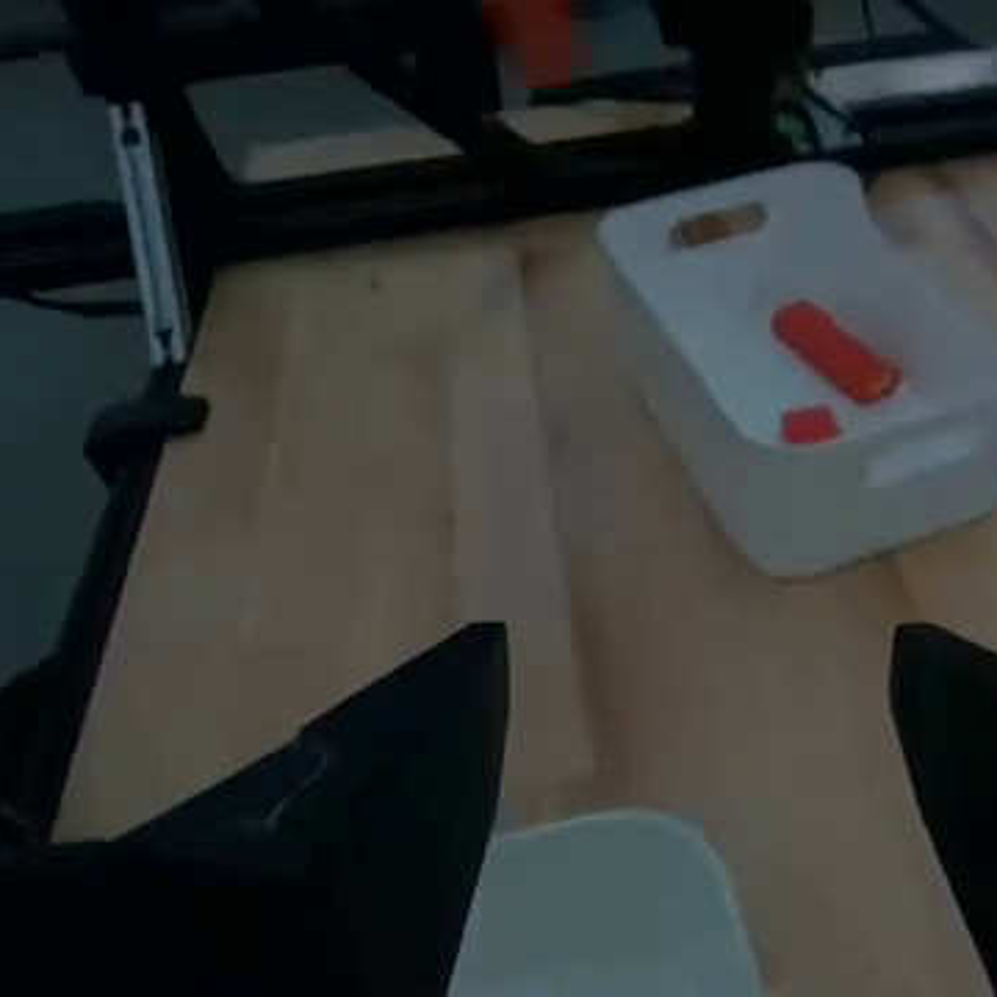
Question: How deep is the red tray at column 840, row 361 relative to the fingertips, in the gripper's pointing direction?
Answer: 355 millimetres.

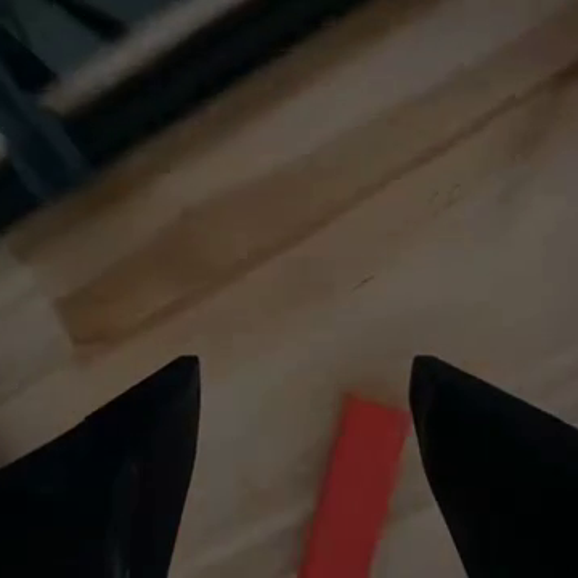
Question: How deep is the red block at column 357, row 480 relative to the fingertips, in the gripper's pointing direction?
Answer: 66 millimetres.

